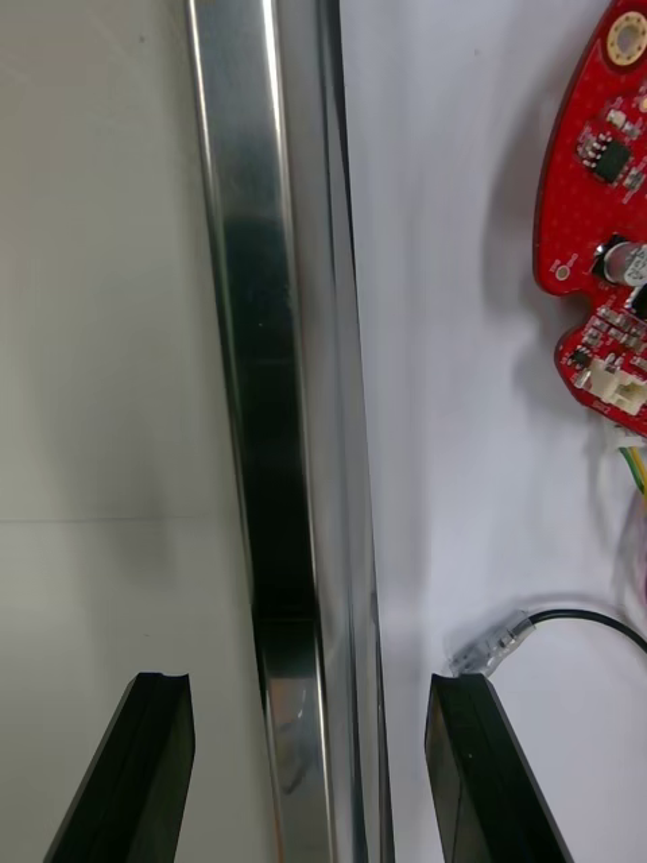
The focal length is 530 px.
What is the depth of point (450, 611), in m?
0.120
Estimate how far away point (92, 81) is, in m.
0.090
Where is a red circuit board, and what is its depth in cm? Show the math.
Pixel: (593, 181)
Edge pixels: (590, 41), (590, 407)
Span in pixels = 407 - 41 = 366 px
Real span: about 5.5 cm
Depth = focal length * real span / span in pixels = 530 * 5.5 / 366 = 8.0 cm
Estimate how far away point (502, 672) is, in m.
0.126
